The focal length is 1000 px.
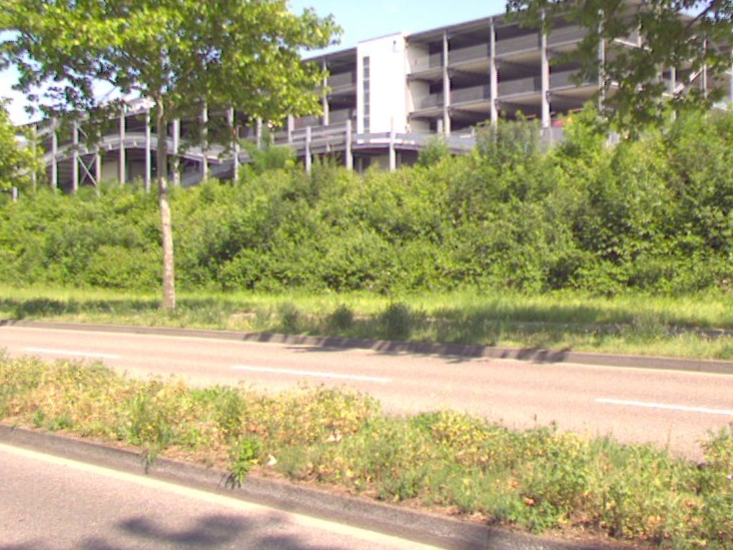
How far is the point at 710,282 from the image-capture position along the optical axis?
25812 millimetres

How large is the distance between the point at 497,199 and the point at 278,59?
15.3 metres

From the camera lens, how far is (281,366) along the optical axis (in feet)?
48.3

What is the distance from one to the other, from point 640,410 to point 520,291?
2084 cm

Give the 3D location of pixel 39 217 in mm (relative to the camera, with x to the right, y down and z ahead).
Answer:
(-20801, -3579, 64953)

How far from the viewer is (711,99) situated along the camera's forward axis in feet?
52.1

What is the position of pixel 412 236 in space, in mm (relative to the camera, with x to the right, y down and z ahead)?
(1679, -1344, 36193)

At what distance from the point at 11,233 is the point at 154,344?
47989 millimetres

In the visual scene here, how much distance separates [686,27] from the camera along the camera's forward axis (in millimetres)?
15298

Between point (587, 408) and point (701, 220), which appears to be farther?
point (701, 220)

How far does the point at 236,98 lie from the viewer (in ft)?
76.0

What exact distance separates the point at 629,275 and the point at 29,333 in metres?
16.0

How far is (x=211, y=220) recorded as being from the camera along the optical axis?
50908 millimetres

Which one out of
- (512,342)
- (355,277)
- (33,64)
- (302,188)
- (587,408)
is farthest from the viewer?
(302,188)

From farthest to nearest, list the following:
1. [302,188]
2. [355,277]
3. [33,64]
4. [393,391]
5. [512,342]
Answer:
[302,188] → [355,277] → [33,64] → [512,342] → [393,391]

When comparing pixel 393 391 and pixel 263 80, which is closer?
pixel 393 391

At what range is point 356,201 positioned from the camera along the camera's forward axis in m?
44.0

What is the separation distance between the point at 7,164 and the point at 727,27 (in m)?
27.0

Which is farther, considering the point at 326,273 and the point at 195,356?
the point at 326,273

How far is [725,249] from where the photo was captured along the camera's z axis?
89.2 ft

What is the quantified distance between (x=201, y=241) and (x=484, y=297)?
17.2 metres

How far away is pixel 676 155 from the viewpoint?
33787 millimetres

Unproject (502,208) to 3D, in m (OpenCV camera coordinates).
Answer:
(4.90, -2.31, 35.70)
